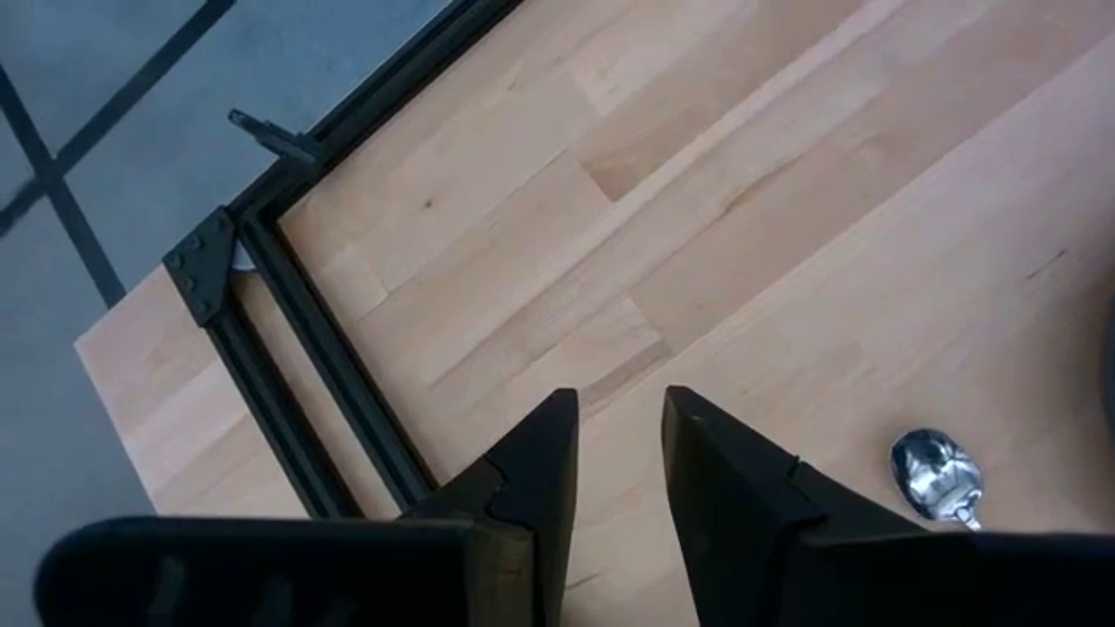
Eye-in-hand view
What gripper opening do I need for the metal spoon at (938, 476)?
Options: 0.05 m | 0.03 m | 0.09 m
0.05 m

Depth to the metal spoon at (938, 476), please.
Options: 0.16 m | 0.28 m | 0.09 m
0.28 m

